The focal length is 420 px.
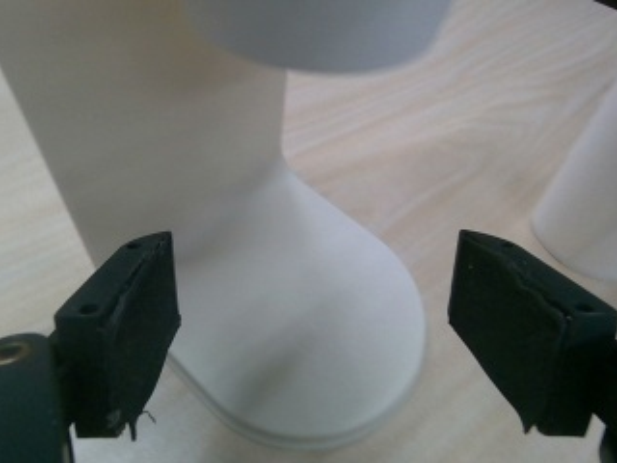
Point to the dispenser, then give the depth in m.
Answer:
[290,319], 0.171 m

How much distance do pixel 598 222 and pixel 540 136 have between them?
11.1 centimetres

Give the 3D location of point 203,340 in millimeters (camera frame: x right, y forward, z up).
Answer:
(-41, 160, -43)

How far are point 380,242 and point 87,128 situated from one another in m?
0.137

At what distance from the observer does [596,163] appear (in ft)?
0.600

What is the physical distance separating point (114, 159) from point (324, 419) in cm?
11.7

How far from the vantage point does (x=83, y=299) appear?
0.065m

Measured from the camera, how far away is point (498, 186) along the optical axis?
0.247 metres

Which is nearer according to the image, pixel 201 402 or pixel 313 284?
pixel 201 402

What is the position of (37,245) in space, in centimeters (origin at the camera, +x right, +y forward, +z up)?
(-12.6, 18.3, -0.7)

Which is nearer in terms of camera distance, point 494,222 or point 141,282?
point 141,282

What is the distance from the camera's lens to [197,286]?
17.4 cm

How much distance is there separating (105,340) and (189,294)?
0.112 metres

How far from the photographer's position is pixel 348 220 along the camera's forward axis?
21.1cm

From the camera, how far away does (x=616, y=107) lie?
17.2 cm

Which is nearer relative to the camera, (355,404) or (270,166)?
(355,404)

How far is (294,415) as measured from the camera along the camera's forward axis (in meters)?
0.147

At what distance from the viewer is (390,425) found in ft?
0.502
